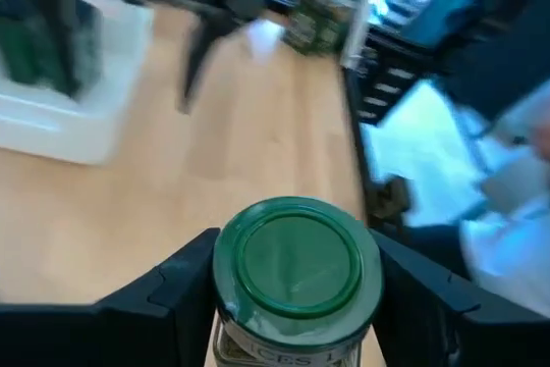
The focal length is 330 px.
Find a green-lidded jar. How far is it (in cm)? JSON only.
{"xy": [297, 276], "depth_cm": 8.1}
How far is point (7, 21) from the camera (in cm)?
29.4
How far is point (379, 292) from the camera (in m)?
0.078
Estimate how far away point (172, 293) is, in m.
0.064
